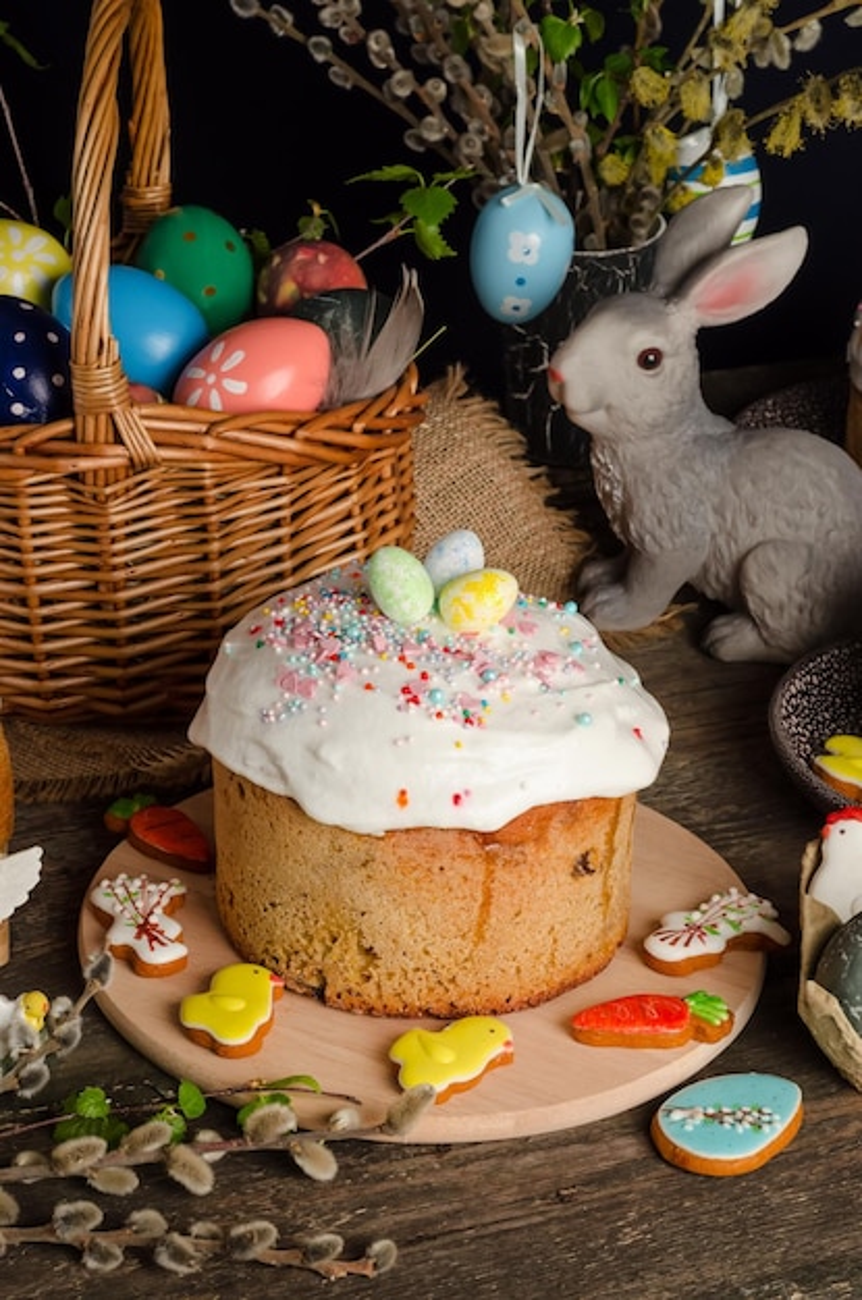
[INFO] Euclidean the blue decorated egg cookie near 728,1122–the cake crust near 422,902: 118 mm.
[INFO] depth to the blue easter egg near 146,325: 1076 mm.
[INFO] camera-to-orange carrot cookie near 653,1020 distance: 909 mm.
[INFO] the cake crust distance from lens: 905 mm.
